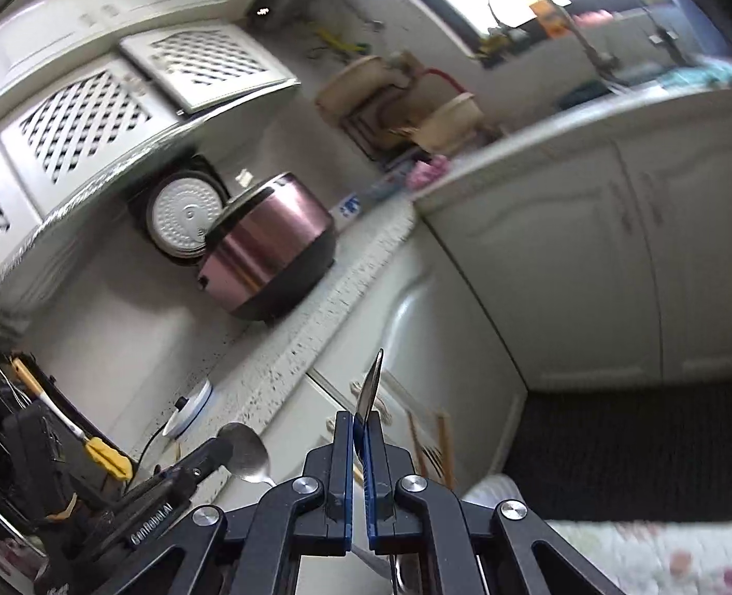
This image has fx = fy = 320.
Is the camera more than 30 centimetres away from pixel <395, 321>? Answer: yes
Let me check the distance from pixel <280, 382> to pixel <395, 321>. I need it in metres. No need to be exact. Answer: 0.26 metres
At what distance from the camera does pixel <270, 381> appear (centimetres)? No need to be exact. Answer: 39 centimetres
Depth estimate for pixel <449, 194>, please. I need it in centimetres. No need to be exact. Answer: 61 centimetres
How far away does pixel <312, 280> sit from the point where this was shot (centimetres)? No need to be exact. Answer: 60 centimetres
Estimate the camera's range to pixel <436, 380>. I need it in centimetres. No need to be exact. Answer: 63 centimetres
